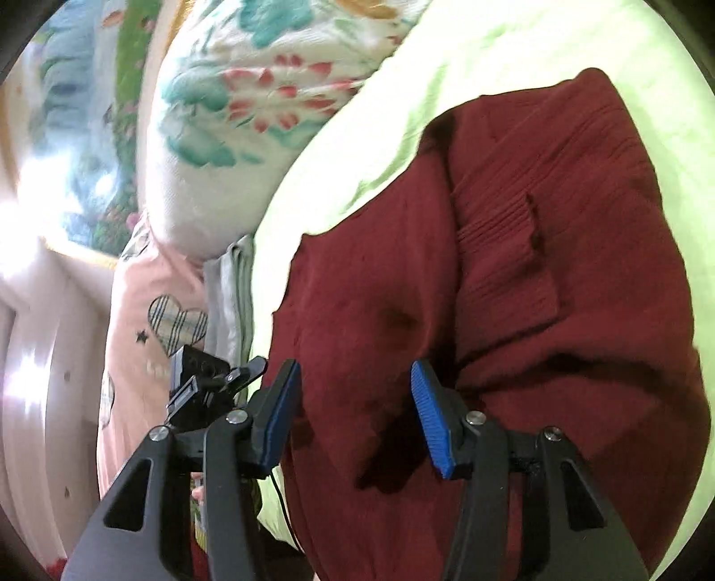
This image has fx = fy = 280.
| closest between the point at 166,309 and the point at 519,93 | the point at 519,93 |
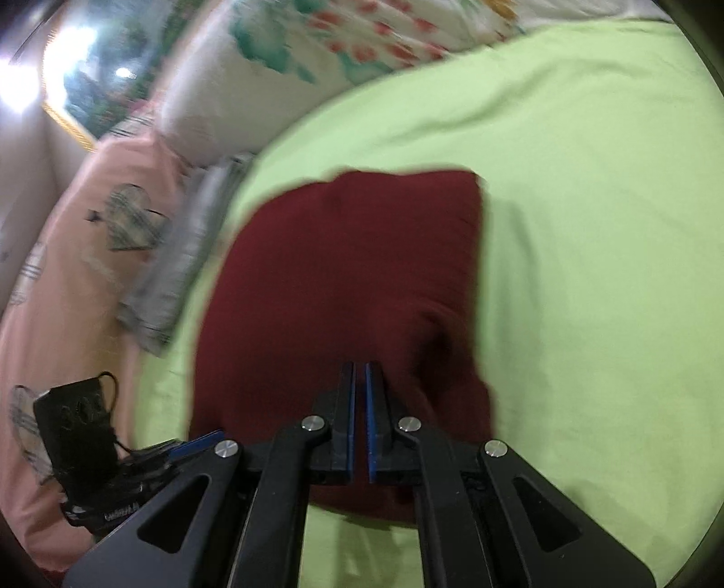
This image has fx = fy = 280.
| closest between the point at 411,535 and the point at 535,279 | the point at 411,535 |
